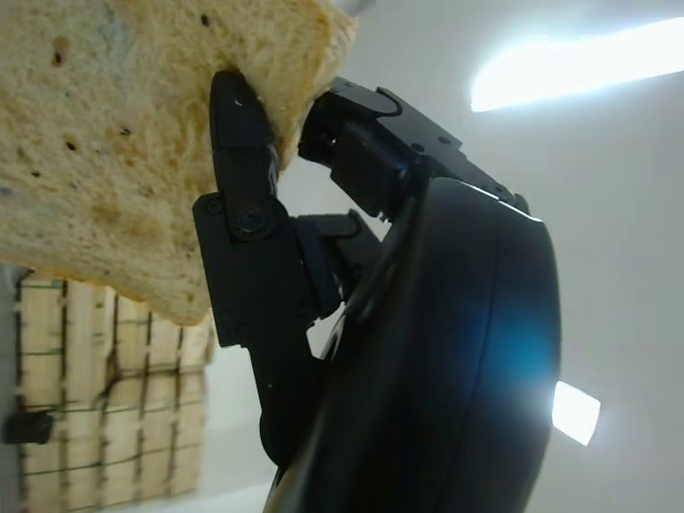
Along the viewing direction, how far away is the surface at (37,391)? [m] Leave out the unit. 2.70
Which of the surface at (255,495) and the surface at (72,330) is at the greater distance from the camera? surface at (255,495)
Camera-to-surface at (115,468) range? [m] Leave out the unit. 3.02
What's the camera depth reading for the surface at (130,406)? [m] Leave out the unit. 3.02
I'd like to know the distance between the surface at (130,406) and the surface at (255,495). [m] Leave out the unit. 1.65
